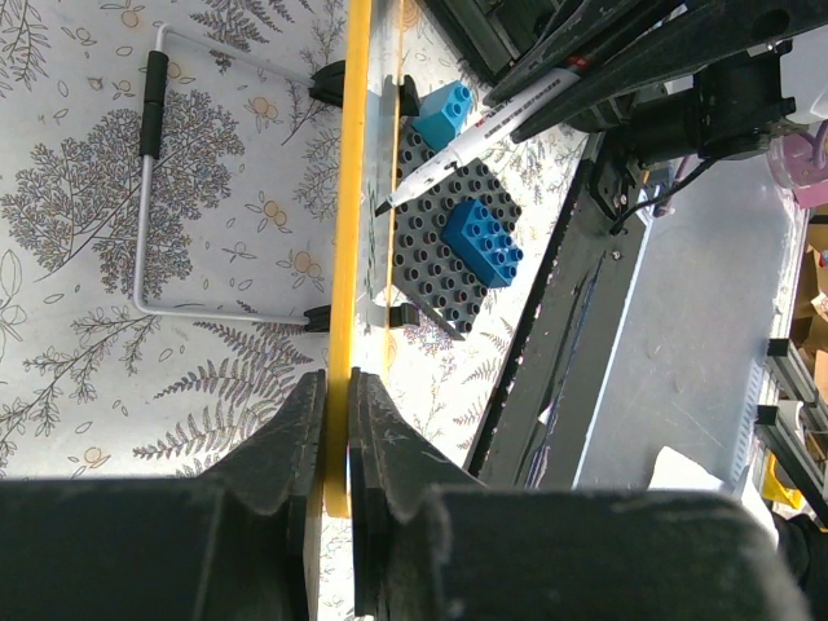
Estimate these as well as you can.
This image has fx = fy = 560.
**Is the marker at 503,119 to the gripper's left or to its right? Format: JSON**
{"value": "right"}

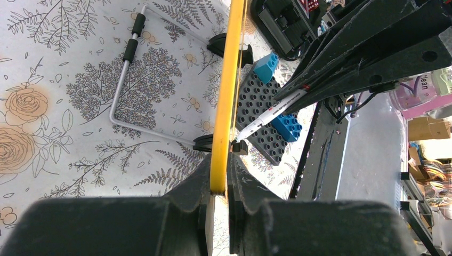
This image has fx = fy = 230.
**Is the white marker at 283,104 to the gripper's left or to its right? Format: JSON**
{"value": "right"}

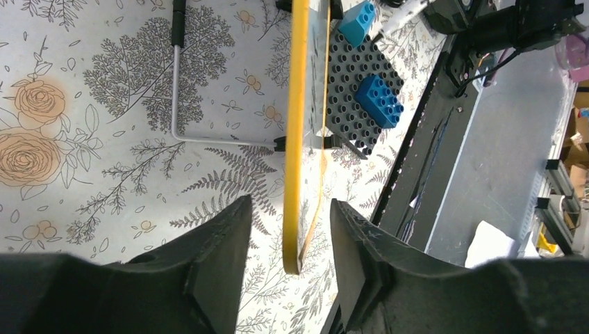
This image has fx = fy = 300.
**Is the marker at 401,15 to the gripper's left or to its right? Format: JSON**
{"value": "right"}

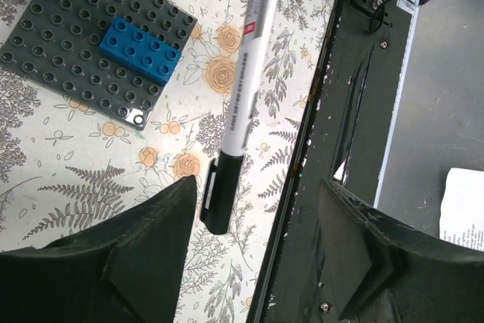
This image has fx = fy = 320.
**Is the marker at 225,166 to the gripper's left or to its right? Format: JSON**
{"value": "left"}

